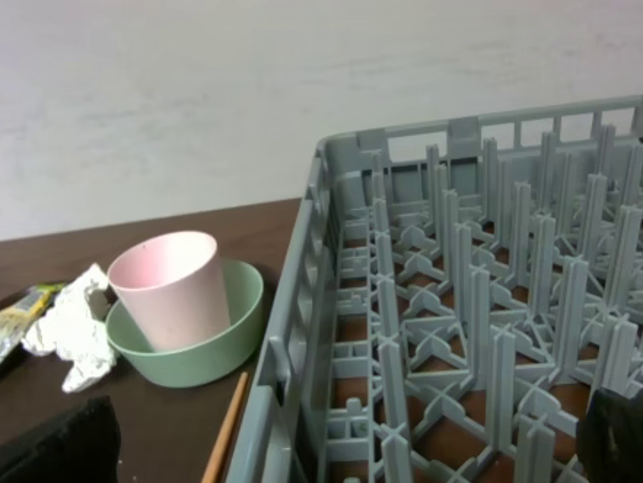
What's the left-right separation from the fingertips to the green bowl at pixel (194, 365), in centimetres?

10.0 centimetres to the left

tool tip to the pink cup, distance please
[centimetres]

Approximately 23.3 centimetres

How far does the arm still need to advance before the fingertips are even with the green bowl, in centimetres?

Approximately 18.7 centimetres

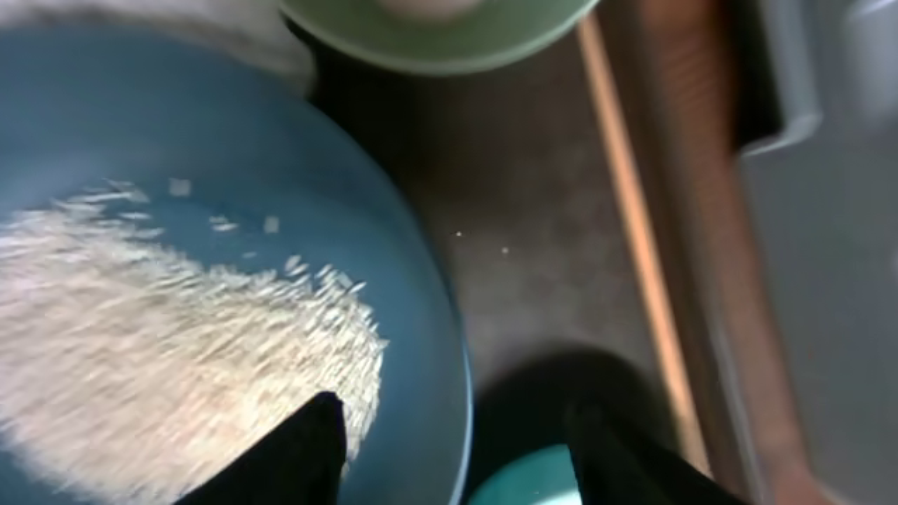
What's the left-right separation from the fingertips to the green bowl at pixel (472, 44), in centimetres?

0.6 centimetres to the right

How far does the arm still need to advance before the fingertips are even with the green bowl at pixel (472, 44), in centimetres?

Approximately 7.0 centimetres

